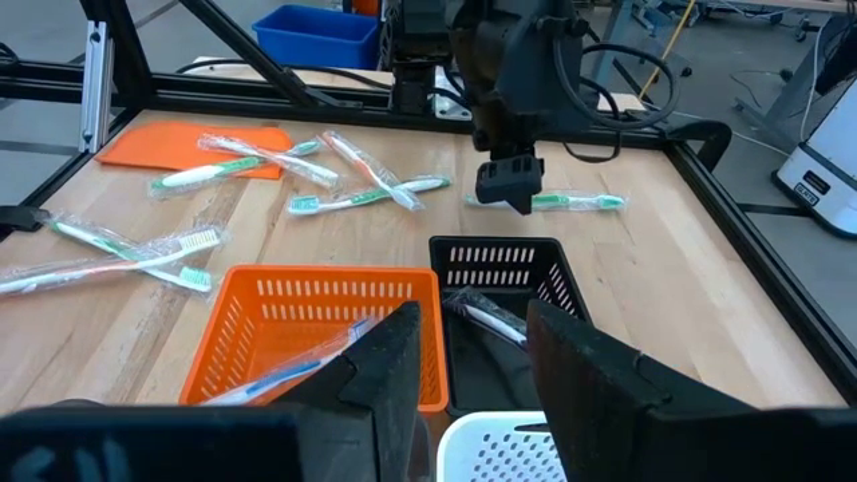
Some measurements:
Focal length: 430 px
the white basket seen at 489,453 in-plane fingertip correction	2.2 centimetres right and 13.5 centimetres down
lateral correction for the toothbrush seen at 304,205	Left
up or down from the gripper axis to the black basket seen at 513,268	Down
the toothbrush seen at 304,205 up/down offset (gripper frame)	6.5 centimetres down
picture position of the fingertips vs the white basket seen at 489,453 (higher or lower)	Higher
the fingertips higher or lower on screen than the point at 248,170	Lower
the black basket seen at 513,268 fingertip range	27.8 centimetres
